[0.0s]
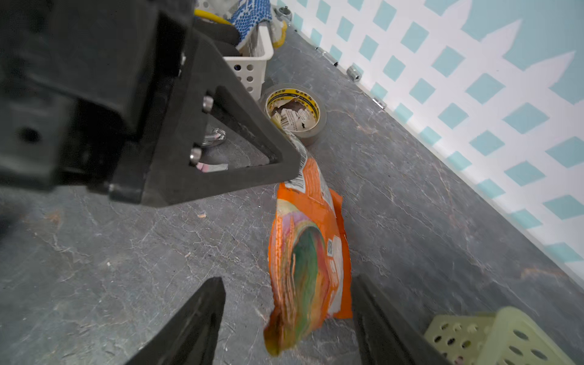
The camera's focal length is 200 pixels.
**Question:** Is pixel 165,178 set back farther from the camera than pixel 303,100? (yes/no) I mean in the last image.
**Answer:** No

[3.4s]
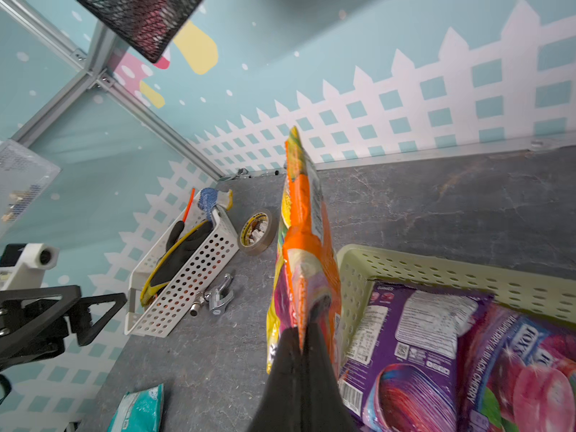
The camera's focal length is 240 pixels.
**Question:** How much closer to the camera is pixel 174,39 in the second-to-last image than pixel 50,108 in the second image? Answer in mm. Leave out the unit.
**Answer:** 519

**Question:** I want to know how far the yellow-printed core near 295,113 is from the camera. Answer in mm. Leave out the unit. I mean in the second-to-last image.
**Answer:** 299

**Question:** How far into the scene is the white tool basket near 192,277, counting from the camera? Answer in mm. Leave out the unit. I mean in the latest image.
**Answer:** 539

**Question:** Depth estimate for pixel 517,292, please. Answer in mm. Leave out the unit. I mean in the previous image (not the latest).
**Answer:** 253

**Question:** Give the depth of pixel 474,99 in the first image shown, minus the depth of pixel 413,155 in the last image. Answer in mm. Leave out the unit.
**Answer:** -119

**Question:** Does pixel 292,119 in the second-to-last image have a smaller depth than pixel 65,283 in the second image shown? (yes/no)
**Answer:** Yes

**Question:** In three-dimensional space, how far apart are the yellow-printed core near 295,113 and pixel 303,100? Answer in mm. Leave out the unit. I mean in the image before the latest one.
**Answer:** 38

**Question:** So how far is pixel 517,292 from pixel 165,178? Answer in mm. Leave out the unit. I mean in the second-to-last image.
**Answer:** 398

